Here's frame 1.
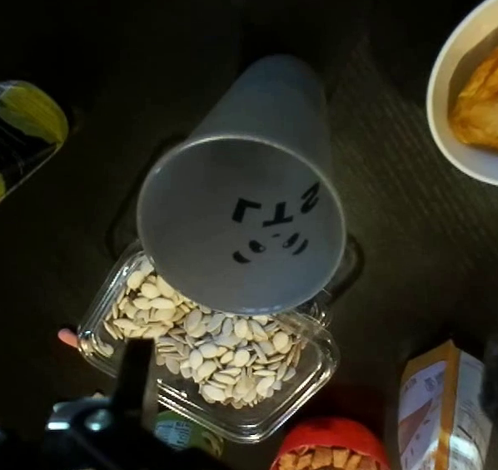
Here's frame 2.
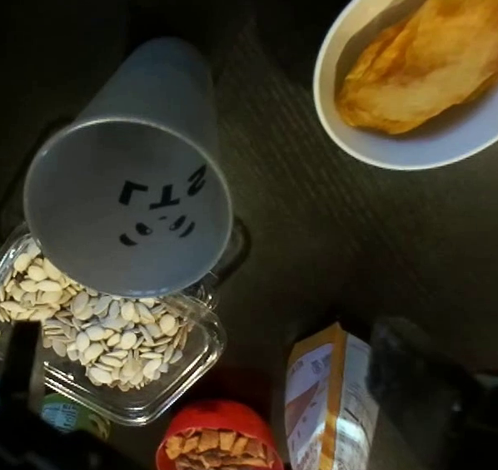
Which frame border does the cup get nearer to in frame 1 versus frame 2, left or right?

right

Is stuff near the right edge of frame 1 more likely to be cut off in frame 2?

no

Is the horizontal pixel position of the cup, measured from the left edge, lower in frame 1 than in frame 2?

no

